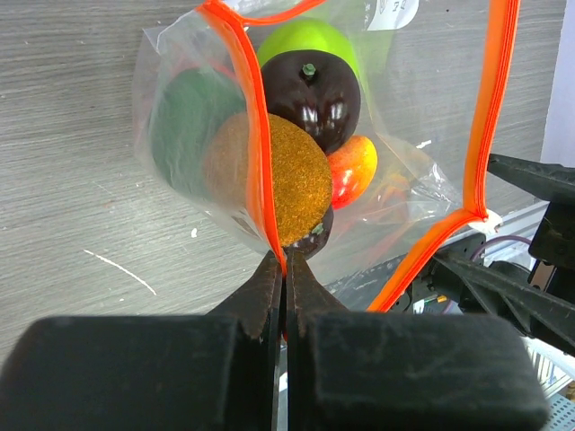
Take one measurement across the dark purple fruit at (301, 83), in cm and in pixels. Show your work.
Actual span ≈ 6.0 cm
Edges: (269, 60), (357, 123)
Span in pixels = √((357 - 269)² + (123 - 60)²) = 108 px
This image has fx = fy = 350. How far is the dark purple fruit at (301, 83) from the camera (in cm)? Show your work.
Depth = focal length · actual span / span in pixels = 350 · 6.0 / 108 = 19.4 cm
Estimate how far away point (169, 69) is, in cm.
28.6
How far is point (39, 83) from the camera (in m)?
0.261
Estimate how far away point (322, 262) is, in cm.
43.6
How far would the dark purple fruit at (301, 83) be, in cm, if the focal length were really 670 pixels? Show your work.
Depth = focal length · actual span / span in pixels = 670 · 6.0 / 108 = 37.2 cm
